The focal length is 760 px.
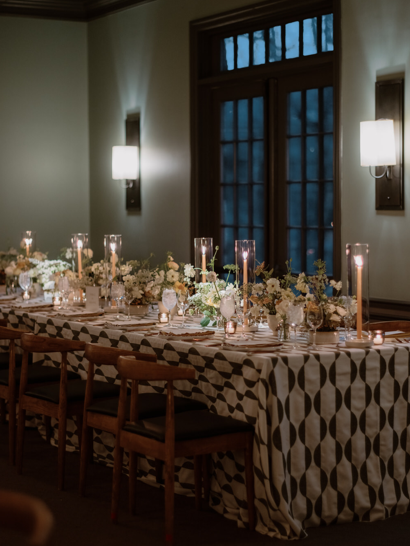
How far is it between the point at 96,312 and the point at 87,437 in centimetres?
122

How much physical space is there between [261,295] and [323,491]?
107 centimetres

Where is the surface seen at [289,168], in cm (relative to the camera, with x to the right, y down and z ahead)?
(72, -90, 647)

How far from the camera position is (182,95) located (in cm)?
721

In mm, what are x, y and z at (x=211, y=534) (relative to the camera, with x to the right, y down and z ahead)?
(32, 1202, 3491)

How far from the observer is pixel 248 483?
11.4ft

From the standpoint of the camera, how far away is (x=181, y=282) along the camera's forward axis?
4709mm

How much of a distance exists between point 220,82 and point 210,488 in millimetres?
4213

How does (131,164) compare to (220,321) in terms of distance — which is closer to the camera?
(220,321)

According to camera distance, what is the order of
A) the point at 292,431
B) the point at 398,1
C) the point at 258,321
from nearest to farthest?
the point at 292,431, the point at 258,321, the point at 398,1

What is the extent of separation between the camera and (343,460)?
3.58 metres

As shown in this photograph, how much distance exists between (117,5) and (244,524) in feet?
19.4

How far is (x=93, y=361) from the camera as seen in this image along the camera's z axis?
3803 millimetres

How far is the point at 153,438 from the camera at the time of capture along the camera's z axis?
11.1 feet

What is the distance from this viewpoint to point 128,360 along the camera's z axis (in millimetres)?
3412

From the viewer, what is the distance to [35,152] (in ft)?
26.7

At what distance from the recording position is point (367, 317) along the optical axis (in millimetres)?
3762

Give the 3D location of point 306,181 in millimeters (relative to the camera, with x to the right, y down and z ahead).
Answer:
(845, -765, 6316)

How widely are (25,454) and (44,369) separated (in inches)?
22.5

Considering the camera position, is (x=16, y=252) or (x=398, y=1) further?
(x=16, y=252)

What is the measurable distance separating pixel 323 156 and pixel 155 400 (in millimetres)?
3061

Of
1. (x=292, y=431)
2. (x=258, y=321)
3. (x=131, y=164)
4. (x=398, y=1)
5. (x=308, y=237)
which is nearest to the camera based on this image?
(x=292, y=431)

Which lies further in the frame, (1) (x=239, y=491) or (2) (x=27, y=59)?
(2) (x=27, y=59)
